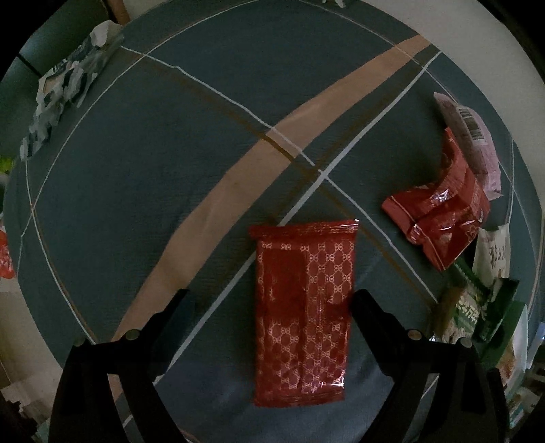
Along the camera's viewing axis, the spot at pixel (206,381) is 107 millimetres out.
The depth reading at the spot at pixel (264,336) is 102 millimetres.
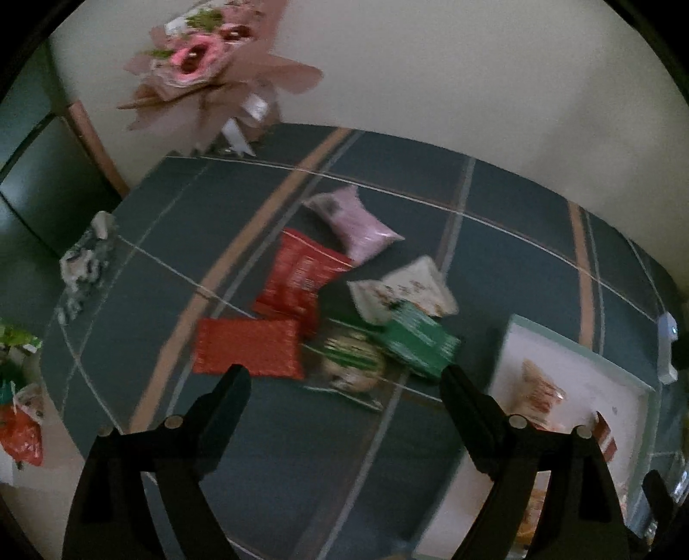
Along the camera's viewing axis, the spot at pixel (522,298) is 239 millimetres out.
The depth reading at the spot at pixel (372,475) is 181 millimetres.
